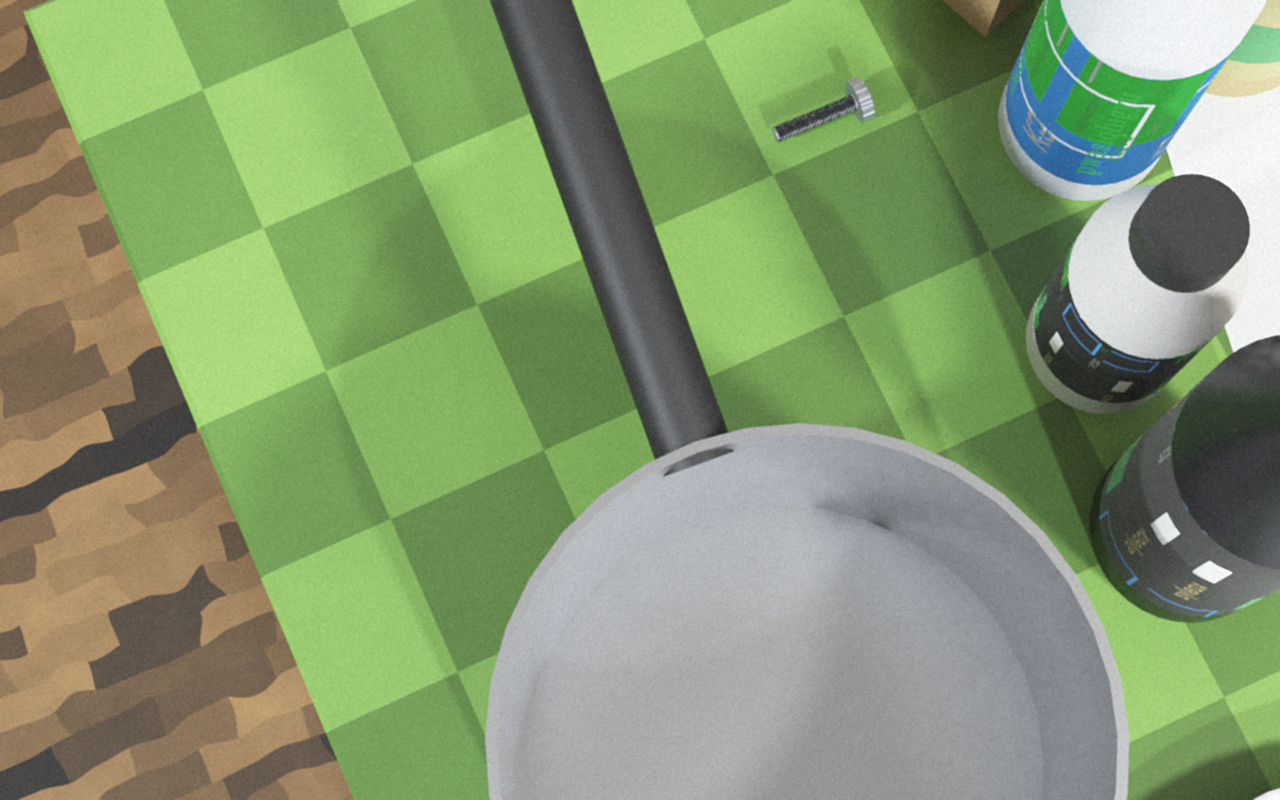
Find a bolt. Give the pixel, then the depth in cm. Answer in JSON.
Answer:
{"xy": [830, 112], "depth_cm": 68.1}

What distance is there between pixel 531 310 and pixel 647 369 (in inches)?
4.48

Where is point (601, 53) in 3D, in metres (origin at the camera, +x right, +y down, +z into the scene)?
(-0.013, -0.116, 0.696)

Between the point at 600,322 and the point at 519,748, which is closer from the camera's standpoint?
the point at 519,748

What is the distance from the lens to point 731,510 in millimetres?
655

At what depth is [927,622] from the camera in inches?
25.47

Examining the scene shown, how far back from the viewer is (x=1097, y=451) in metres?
0.664

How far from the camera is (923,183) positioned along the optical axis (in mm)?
685

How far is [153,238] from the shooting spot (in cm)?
68.1

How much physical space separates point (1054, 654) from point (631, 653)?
0.130 meters

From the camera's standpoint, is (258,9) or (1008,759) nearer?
(1008,759)

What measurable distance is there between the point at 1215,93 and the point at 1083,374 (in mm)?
123

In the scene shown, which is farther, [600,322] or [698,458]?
[600,322]

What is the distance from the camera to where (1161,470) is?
1.859ft

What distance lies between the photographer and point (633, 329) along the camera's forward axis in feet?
1.870

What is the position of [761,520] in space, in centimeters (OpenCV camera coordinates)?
(3.8, 3.8, 65.5)

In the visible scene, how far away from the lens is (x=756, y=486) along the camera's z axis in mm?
626

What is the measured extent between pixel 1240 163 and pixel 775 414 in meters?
0.177
